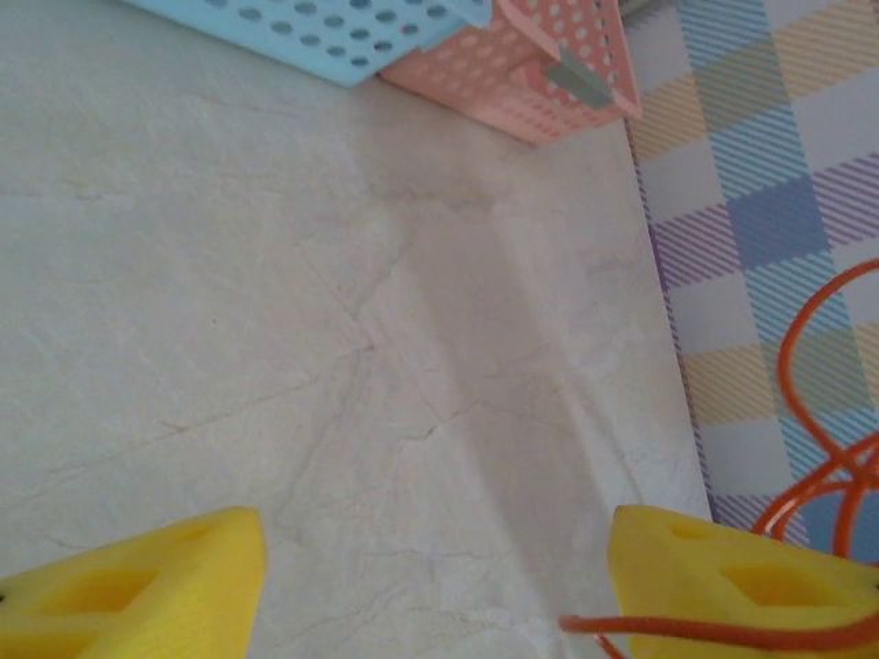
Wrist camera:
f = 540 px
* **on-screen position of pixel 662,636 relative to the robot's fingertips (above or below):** Below
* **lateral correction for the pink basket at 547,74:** Right
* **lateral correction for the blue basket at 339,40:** Left
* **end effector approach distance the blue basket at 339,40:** 7.6 inches
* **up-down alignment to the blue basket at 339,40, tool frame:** Up 3.3 inches
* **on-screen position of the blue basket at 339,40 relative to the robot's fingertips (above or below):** Above
